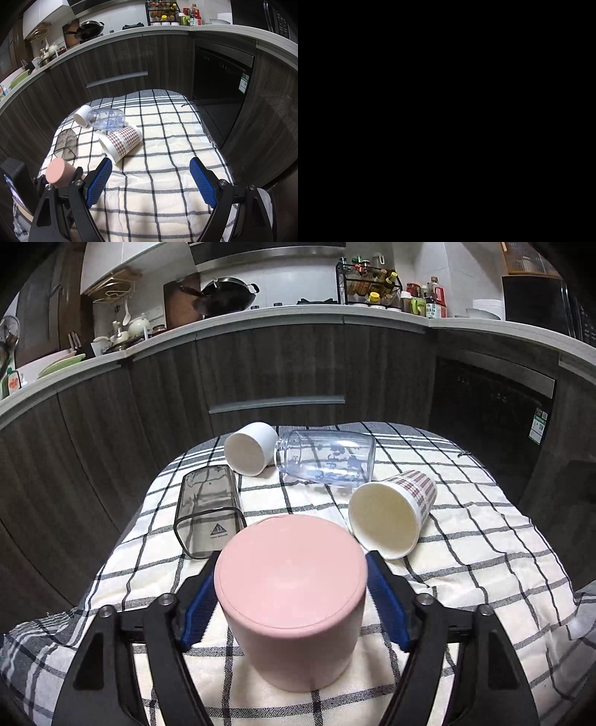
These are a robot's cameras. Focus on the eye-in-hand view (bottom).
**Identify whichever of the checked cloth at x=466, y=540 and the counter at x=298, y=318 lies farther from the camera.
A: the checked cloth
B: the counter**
B

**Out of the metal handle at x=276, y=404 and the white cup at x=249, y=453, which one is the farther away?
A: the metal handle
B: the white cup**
A

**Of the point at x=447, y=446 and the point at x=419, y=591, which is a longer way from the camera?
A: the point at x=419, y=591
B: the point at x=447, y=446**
B

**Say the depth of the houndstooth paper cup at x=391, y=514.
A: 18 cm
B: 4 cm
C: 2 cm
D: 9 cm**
A

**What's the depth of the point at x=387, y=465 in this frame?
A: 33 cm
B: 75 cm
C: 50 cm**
A

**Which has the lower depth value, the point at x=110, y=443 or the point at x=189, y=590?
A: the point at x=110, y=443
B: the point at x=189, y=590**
B

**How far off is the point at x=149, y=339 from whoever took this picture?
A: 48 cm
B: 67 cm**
B

